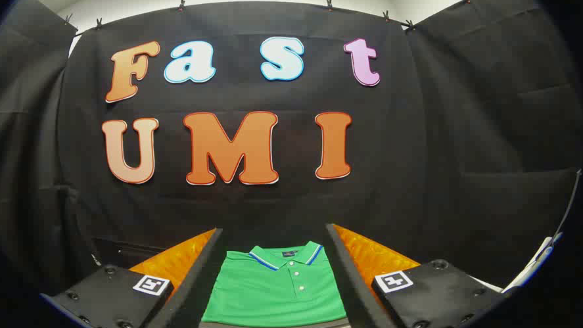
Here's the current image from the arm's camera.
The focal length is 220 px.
Question: How much distance separates the camera from point x=440, y=44?
a) 150.4 cm b) 76.1 cm
Answer: b) 76.1 cm

Question: Which object has the greater depth, point x=322, y=20 or point x=154, y=134?
a) point x=322, y=20 b) point x=154, y=134
Answer: a) point x=322, y=20

Question: How far away from the viewer does point x=119, y=104 sit?
a) 195.5 cm b) 67.4 cm c) 332.9 cm d) 114.8 cm
Answer: b) 67.4 cm

Question: Depth of point x=215, y=130 from the viewer?
a) 194.6 cm b) 121.3 cm c) 75.6 cm d) 312.2 cm
Answer: c) 75.6 cm

Question: At what distance from the camera does point x=156, y=215 appear?
a) 44.2 cm b) 73.3 cm
Answer: b) 73.3 cm

Question: Would point x=116, y=37 be more than 25 cm from the camera in this shot?
a) Yes b) No
Answer: a) Yes

